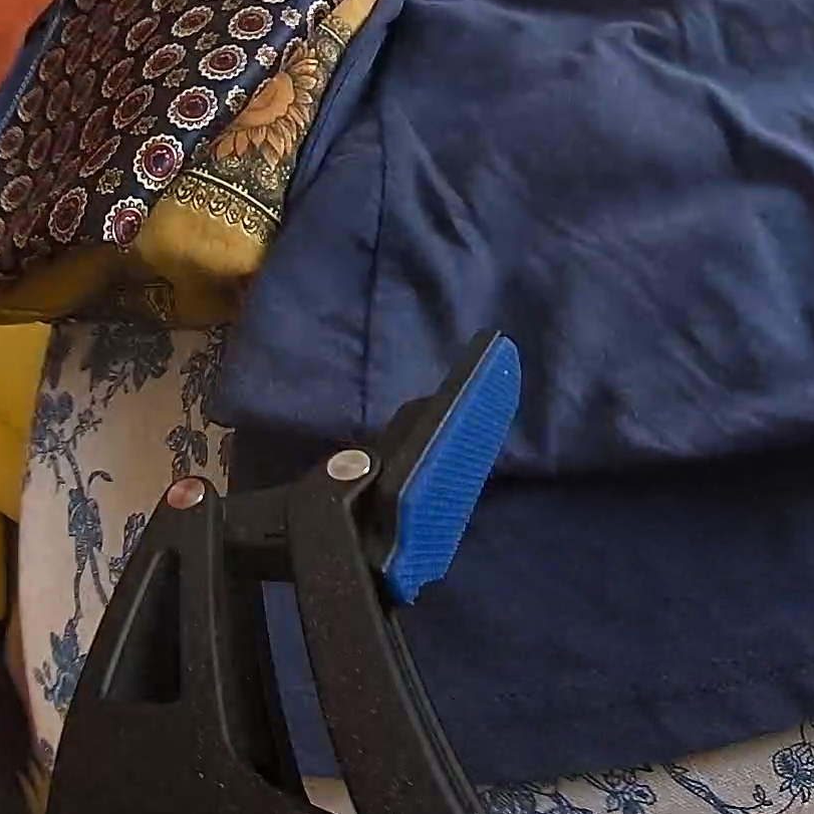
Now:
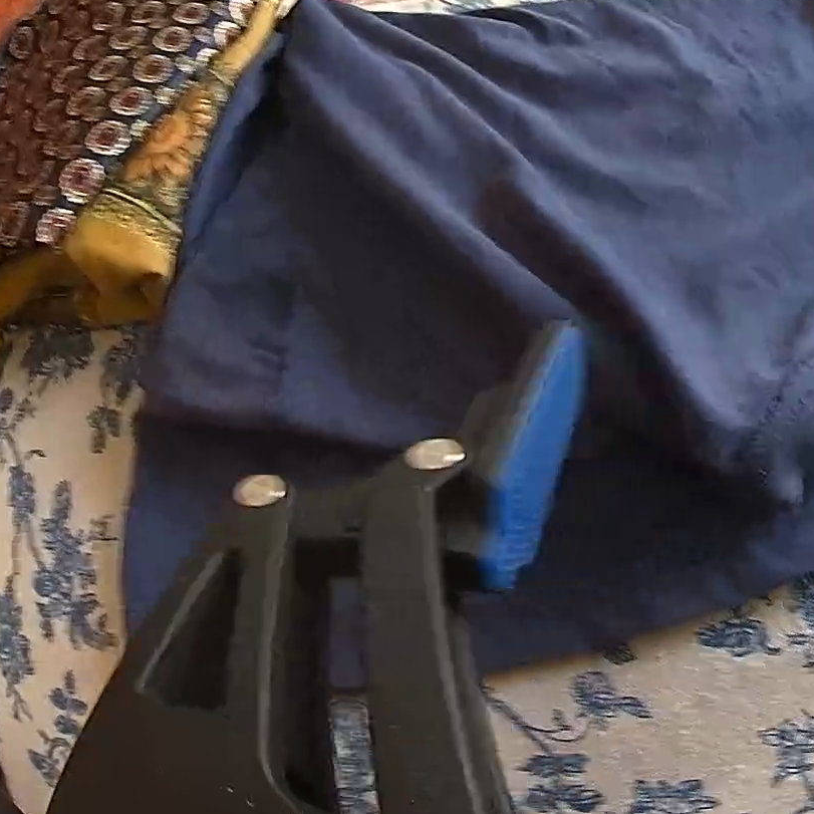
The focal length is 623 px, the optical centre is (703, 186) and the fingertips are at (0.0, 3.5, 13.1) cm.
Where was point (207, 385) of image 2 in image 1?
[287, 392]
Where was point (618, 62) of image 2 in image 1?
[756, 35]
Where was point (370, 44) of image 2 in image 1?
[503, 4]
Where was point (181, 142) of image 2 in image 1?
[284, 111]
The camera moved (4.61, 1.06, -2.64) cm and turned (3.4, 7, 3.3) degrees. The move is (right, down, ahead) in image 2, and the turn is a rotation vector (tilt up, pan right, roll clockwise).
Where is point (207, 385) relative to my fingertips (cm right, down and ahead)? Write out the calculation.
In image 1: (287, 392)
Lens distortion: too large to triangulate
Depth by eye ≈ 13.6 cm
Right of the camera ≈ -15.0 cm
Down from the camera ≈ 6.0 cm
Offset = (right, down, depth) - fingertips = (-15.0, 6.0, 13.6) - (0.0, 3.5, 13.1) = (-15.0, 2.5, 0.5) cm
Would the fingertips close on that exact spot? no
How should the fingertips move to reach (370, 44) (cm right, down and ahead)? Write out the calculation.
In image 1: (503, 4)
Lens distortion: too large to triangulate
Depth by eye ≈ 27.8 cm
Right of the camera ≈ -16.9 cm
Down from the camera ≈ -7.2 cm
Offset = (right, down, depth) - fingertips = (-16.9, -7.2, 27.8) - (0.0, 3.5, 13.1) = (-16.9, -10.7, 14.7) cm
Would the fingertips close on that exact spot? no
